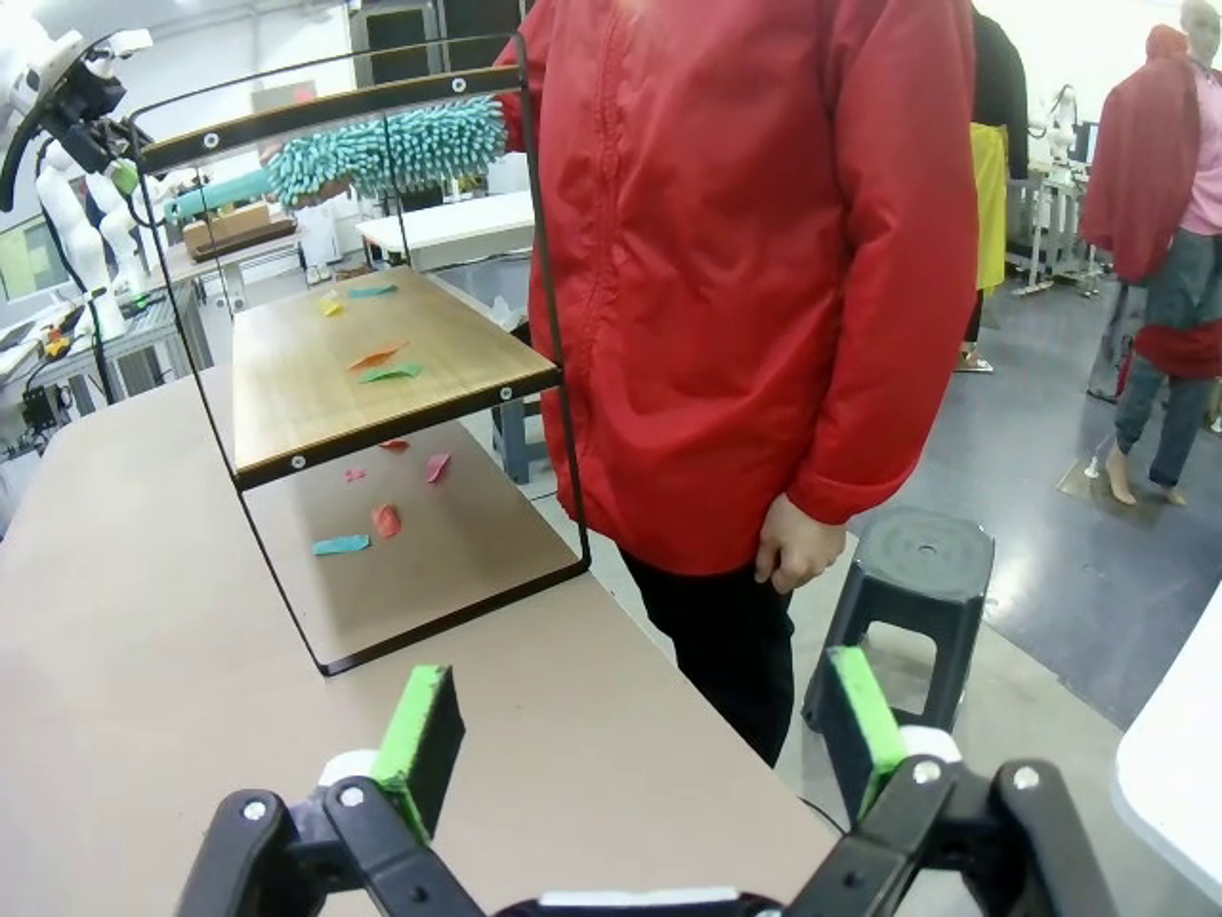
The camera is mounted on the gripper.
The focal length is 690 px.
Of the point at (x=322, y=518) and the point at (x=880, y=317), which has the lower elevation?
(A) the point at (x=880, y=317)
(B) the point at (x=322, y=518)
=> B
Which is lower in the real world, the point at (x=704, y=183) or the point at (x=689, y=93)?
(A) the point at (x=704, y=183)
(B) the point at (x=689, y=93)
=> A
